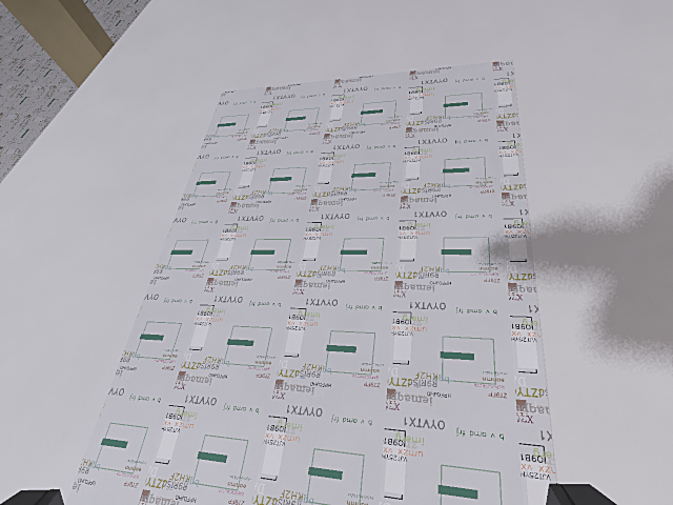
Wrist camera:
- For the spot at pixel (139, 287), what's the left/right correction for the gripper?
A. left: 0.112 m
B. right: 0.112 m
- A
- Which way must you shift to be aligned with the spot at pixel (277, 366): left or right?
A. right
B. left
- B
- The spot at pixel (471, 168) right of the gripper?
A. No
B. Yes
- B
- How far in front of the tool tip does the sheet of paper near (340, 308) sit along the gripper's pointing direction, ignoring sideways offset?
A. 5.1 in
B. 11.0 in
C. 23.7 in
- A
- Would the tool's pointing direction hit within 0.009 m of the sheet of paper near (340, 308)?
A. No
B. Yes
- A
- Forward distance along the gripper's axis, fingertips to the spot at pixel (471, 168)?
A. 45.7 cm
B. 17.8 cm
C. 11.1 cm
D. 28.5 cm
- B
